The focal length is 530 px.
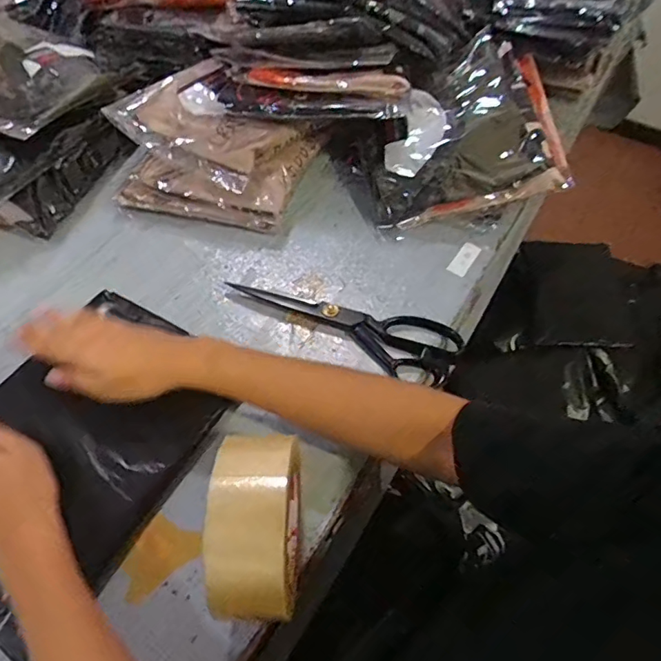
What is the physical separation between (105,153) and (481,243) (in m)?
0.480

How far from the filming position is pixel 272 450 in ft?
1.139

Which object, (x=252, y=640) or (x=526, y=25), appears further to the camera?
(x=526, y=25)

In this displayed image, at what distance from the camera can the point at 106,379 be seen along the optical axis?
0.429 meters

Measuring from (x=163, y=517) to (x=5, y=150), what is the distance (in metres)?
0.428

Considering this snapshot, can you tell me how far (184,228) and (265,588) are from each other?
1.382ft

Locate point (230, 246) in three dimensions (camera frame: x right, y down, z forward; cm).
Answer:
(-11.4, -9.5, 59.7)

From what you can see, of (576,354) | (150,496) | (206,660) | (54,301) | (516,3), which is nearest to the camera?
(206,660)

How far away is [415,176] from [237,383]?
328mm

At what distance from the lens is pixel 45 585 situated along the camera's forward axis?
1.073 ft

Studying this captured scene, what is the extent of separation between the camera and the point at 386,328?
52.4 cm

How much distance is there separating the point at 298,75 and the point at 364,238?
8.03 inches

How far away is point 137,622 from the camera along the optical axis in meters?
0.385

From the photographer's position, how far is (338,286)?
0.571 metres

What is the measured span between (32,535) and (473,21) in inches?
30.70

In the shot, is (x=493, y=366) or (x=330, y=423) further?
(x=493, y=366)

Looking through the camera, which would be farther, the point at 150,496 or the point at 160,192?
the point at 160,192

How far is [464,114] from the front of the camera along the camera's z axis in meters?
0.608

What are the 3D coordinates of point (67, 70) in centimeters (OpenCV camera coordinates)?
(-30.7, -30.4, 61.5)

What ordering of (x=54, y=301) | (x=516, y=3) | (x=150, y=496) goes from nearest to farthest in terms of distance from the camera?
(x=150, y=496), (x=54, y=301), (x=516, y=3)

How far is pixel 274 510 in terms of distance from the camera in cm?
31.9

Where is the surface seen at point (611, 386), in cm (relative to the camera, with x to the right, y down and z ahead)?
(54.3, 10.7, 101.8)

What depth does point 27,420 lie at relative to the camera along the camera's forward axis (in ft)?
1.447
